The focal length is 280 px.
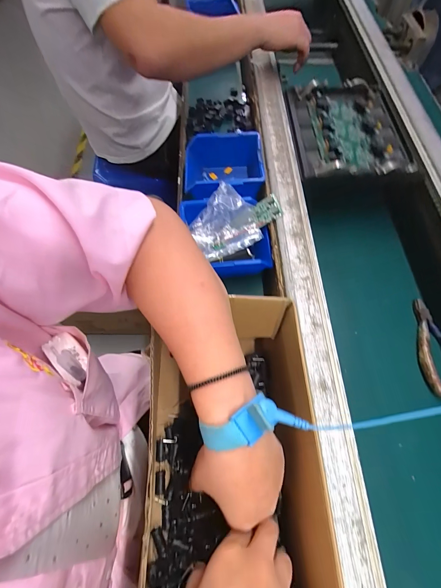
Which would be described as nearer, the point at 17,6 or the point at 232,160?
the point at 232,160

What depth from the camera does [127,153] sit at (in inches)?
30.40

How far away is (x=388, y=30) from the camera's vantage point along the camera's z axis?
0.844m

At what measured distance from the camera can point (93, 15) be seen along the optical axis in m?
0.471

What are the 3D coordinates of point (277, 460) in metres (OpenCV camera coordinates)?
(0.047, 0.138, 0.235)

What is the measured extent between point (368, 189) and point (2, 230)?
0.492 meters

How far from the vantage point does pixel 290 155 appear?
0.466 meters

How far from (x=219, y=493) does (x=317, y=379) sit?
158mm

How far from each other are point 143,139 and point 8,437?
74.9 cm

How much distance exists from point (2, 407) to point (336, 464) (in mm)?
292

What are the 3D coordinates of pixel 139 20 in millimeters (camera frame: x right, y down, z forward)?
(-122, -411, 426)

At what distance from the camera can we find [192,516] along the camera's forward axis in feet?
0.927

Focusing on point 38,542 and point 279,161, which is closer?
point 38,542

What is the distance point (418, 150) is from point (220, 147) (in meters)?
0.346

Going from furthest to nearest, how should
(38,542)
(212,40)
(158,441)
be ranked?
(212,40) → (158,441) → (38,542)

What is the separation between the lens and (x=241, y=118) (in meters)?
0.588

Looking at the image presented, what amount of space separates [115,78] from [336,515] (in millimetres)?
803

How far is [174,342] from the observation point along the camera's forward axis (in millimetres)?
227

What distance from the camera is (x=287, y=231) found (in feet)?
1.332

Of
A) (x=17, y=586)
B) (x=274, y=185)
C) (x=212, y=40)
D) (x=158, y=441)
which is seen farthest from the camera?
(x=212, y=40)

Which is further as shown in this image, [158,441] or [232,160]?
[232,160]

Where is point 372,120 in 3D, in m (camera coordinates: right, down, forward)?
(0.283, -0.323, 0.529)

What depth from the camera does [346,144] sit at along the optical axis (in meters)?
0.503
